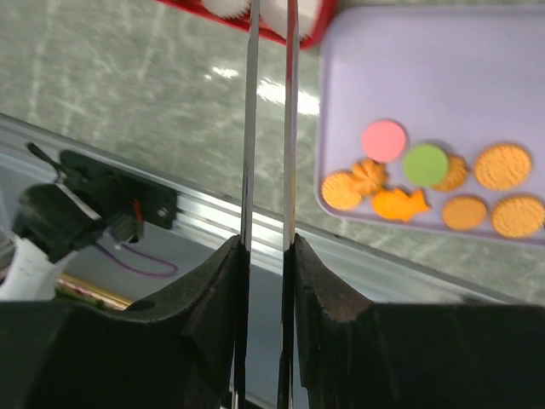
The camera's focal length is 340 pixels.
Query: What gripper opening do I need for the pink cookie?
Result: ~4.4 cm
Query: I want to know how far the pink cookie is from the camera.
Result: ~34.9 cm
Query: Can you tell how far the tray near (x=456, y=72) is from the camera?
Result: ~30.7 cm
